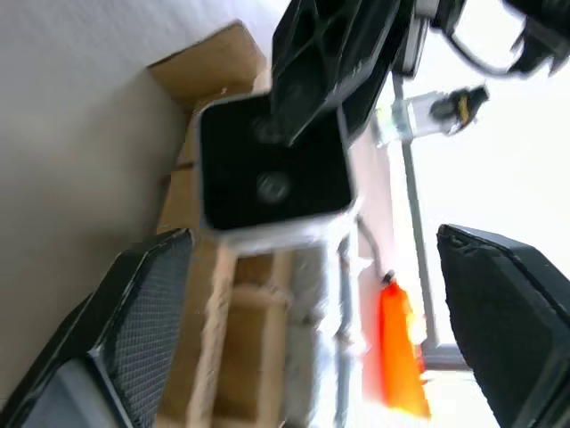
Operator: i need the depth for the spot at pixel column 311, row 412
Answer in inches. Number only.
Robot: 5.6
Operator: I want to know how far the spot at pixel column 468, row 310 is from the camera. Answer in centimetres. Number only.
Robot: 8.1
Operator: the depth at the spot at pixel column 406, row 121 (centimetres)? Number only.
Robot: 63.6
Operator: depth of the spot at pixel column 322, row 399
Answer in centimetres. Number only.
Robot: 15.1
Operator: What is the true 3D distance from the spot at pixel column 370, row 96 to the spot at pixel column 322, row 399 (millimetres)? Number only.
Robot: 125
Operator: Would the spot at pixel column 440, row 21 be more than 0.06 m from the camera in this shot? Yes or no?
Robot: yes
